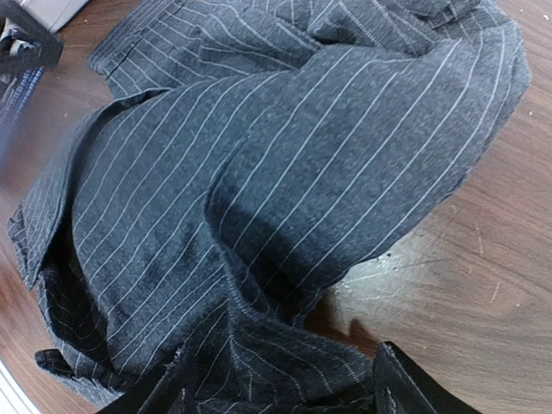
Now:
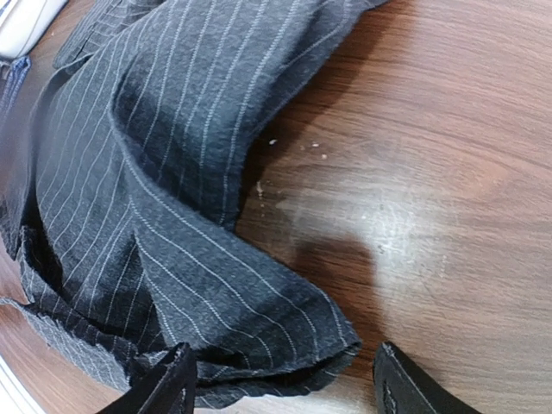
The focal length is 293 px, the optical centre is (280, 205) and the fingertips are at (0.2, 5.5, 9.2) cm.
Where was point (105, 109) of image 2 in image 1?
[174, 169]
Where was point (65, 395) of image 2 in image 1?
out of view
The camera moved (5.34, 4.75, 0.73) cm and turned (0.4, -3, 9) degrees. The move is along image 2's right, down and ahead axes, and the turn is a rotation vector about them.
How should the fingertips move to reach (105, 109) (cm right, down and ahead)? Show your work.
In image 1: (174, 169)
Lens distortion: too large to triangulate
Depth ~ 14.1 cm
Right of the camera ~ -10.0 cm
Down from the camera ~ -5.5 cm
From the fingertips = (right, down, depth) - fingertips = (-10.0, -5.5, 14.1) - (0.2, 5.5, 9.2) = (-10.2, -11.0, 4.9) cm
Would the fingertips close on that exact spot? no
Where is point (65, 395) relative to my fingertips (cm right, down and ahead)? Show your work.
In image 1: out of view, so can't triangulate
Depth ~ 16.0 cm
Right of the camera ~ -17.7 cm
Down from the camera ~ 15.7 cm
From the fingertips = (right, down, depth) - fingertips = (-17.7, 15.7, 16.0) - (0.2, 5.5, 9.2) = (-17.9, 10.2, 6.8) cm
Would the fingertips close on that exact spot? no
